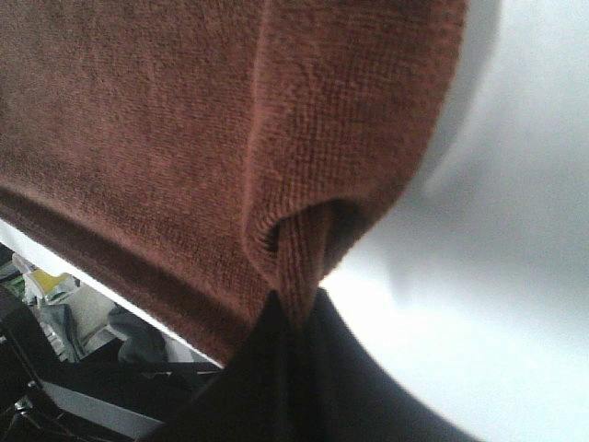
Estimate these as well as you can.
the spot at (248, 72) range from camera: 12.7 centimeters
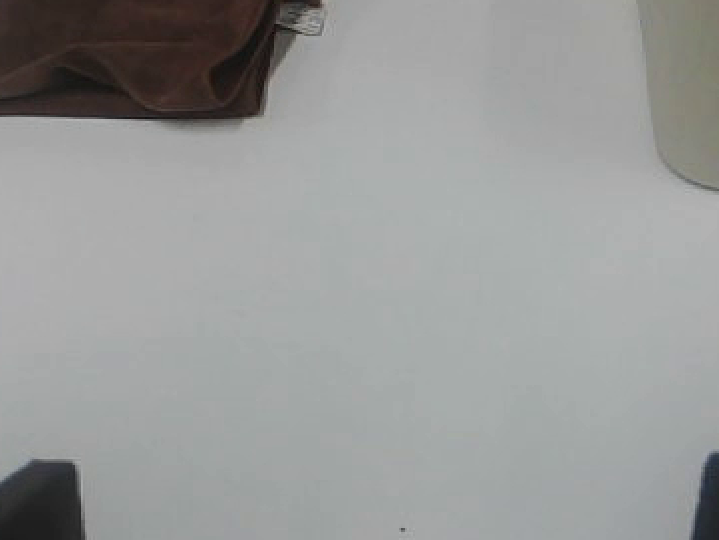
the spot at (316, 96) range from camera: 53.3 centimeters
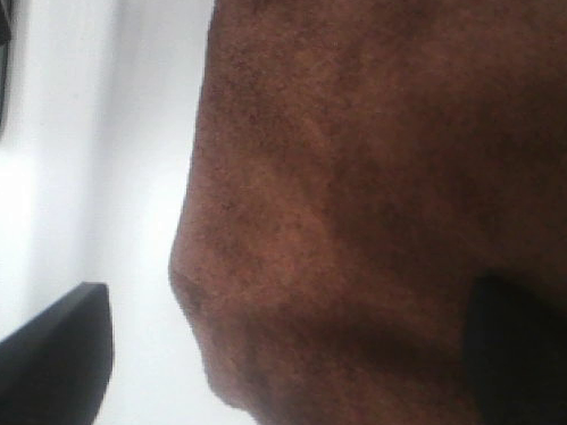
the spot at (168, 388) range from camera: 22.4 centimeters
